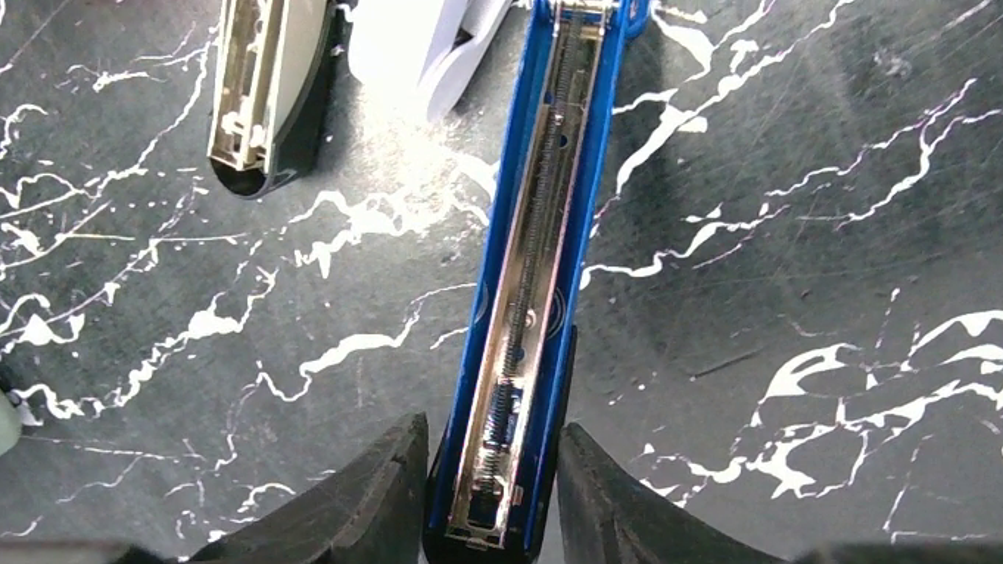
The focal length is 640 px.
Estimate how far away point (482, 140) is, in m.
0.205
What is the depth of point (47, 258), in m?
0.288
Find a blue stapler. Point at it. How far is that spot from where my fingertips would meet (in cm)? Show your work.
Where the fingertips would meet: at (490, 431), depth ≈ 14.9 cm
Blue stapler: at (492, 473), depth ≈ 13.5 cm
Forward = object depth - fingertip depth = 13.5 - 14.9 = -1.4 cm
Right of the fingertips ≈ 0.1 cm
Down from the fingertips ≈ 0.7 cm
Distance = √(forward² + right² + down²) = √((-1.4)² + 0.1² + 0.7²) = 1.6 cm
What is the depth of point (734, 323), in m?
0.204
